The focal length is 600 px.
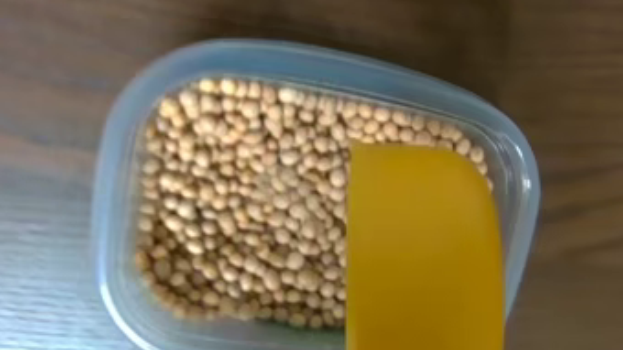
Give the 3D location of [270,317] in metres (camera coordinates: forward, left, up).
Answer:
(0.239, 0.017, -0.058)

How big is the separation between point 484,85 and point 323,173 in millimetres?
101

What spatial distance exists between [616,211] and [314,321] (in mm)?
187

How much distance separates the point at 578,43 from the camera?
0.295 metres

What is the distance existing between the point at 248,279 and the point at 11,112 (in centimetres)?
12.2

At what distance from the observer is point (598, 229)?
1.039 ft

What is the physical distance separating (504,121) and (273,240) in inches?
3.99

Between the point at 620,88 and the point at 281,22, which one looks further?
the point at 620,88

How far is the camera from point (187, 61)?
0.645 ft

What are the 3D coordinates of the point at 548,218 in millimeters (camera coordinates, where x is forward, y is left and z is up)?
(310, -126, -24)

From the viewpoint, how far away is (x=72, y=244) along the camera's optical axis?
0.887ft

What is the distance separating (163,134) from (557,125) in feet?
0.644

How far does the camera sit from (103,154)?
0.642 feet

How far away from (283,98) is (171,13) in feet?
0.236

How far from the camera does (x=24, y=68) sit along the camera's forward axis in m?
0.255

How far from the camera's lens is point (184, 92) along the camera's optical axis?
0.695ft

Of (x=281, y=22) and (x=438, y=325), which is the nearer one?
(x=438, y=325)

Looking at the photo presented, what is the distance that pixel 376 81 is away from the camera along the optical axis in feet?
0.694

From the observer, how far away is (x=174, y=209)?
234mm

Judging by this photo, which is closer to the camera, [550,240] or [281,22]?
[281,22]

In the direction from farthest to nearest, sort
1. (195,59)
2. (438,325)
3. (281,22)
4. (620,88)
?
(620,88), (281,22), (195,59), (438,325)

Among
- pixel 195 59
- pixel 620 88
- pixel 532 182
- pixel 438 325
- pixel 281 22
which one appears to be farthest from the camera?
pixel 620 88

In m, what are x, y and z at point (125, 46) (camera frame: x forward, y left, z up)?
(0.259, 0.078, 0.053)
